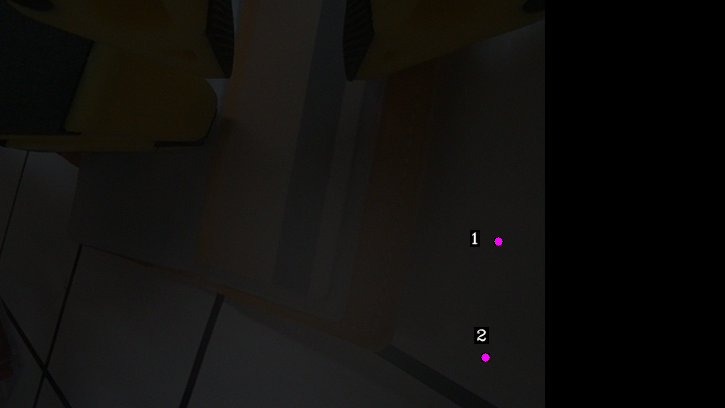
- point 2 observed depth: 0.086 metres
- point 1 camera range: 0.089 metres
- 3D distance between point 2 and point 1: 0.024 metres
